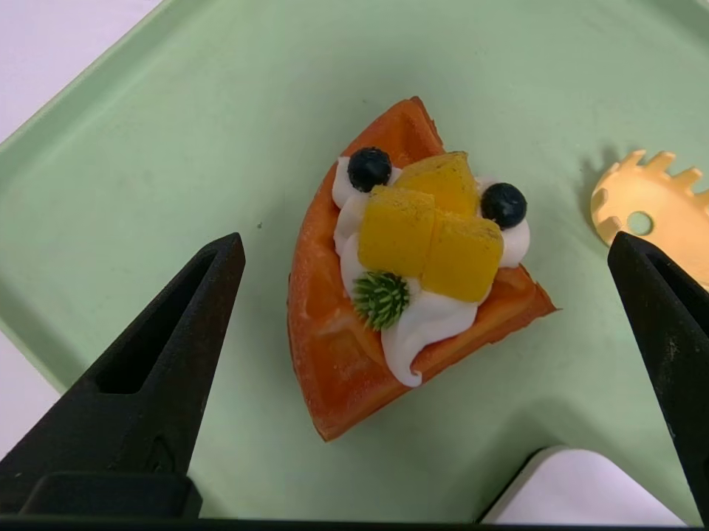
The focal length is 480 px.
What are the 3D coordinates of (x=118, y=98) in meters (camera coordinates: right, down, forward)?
(-0.094, -0.067, 0.197)

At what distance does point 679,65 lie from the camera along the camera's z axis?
18.4 cm

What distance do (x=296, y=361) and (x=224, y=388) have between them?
45 millimetres

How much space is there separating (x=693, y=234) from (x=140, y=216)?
20.2 centimetres

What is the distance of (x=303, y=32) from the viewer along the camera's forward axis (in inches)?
7.79

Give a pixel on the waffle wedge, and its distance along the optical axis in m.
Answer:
[329, 324], 0.140 m

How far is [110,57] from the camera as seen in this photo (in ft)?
0.629

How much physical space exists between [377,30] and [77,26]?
12.7cm

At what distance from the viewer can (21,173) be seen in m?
0.192

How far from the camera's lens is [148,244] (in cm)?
18.5

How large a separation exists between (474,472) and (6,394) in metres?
0.170

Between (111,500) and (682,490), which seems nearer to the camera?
(111,500)

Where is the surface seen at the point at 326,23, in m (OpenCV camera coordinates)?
(-0.011, -0.100, 0.198)

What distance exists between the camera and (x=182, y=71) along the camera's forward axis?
0.198 metres

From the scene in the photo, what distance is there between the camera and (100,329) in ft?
0.590

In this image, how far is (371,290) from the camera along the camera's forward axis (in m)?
0.128

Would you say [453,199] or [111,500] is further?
[453,199]

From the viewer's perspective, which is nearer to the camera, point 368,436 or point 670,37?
point 368,436

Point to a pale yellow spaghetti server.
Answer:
(697, 243)
